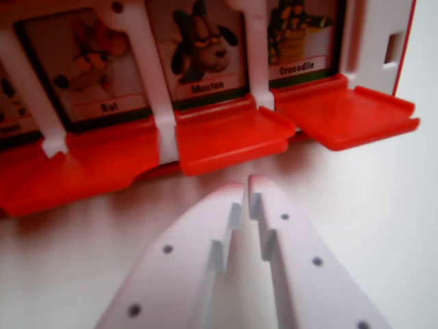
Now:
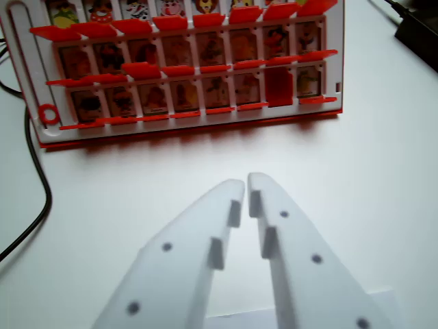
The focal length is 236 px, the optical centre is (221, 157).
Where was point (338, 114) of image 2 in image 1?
hidden
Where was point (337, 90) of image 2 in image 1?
[388, 58]
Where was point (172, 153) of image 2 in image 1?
out of view
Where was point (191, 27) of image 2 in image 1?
out of view
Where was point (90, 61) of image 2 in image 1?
out of view
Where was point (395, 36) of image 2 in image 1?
out of view
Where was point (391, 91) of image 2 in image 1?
out of view
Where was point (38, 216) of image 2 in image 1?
out of view
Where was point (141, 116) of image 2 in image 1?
out of view
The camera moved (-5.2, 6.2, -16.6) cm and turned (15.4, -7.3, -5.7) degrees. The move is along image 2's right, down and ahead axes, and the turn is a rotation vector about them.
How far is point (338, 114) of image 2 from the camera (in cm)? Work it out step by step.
Same point in image 1: hidden, so can't triangulate
Estimated depth ≈ 25.7 cm
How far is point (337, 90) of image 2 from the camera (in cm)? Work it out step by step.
Same point in image 1: (388, 58)
Lens distortion: small
With the camera's turn undone = (388, 58) rotated by (-15.4, 7.3, 5.7) degrees = (431, 139)
Disparity in x = 431 - 337 = 94 px
Pixels from centre = 431 - 221 = 210 px
Depth = (focal length · move right - pixels from centre · move ahead) / disparity = (236 · (-5.2) - 210 · (-16.6)) / 94 = (-1227.2 - (-3486)) / 94 = 2258.8 / 94 = 24.0 cm
